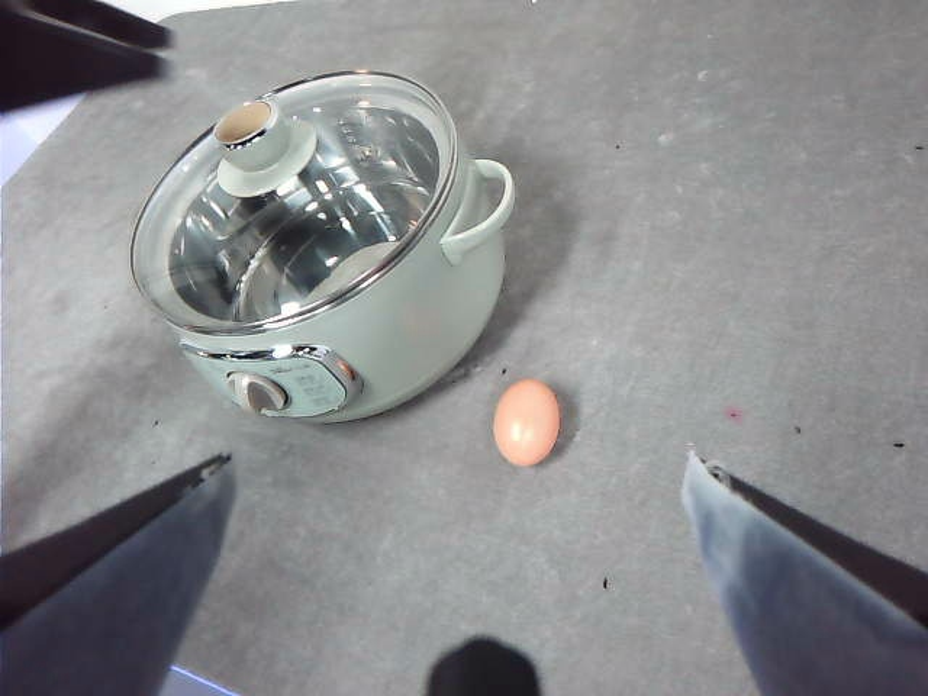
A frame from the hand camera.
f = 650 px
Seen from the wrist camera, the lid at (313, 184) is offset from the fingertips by thirteen centimetres to the left.
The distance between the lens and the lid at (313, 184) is fifty-one centimetres.
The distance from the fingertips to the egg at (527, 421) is twenty-nine centimetres.
